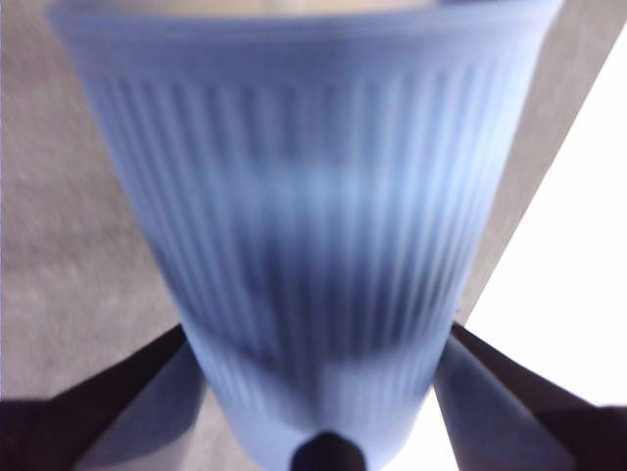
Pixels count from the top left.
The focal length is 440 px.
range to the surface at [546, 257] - 634 mm
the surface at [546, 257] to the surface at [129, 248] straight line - 584 mm
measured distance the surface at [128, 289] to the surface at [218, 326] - 187 mm
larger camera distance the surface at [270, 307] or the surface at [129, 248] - The surface at [129, 248]
